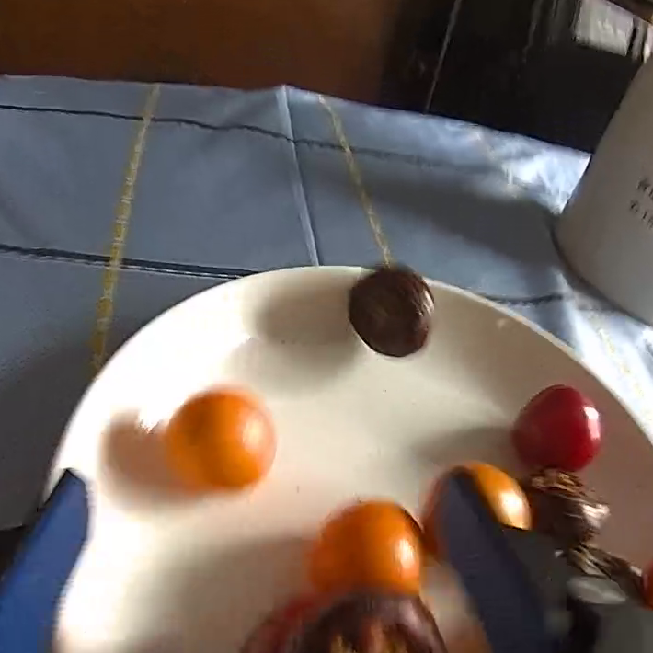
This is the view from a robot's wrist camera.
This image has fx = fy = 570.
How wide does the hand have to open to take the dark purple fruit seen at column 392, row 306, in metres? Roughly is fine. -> 0.04
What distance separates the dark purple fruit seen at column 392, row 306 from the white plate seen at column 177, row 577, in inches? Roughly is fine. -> 5
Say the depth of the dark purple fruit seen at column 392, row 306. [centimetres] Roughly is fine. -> 23
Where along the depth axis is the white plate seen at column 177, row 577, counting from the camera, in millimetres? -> 166
